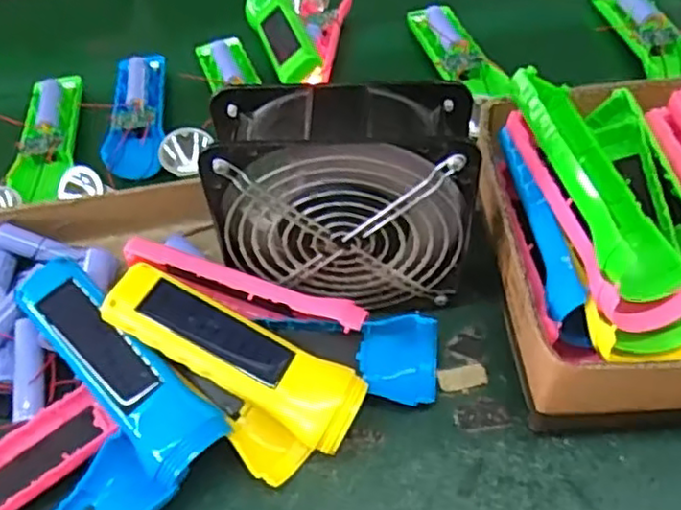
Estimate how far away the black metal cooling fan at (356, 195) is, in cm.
41.2
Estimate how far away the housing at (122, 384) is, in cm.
39.5
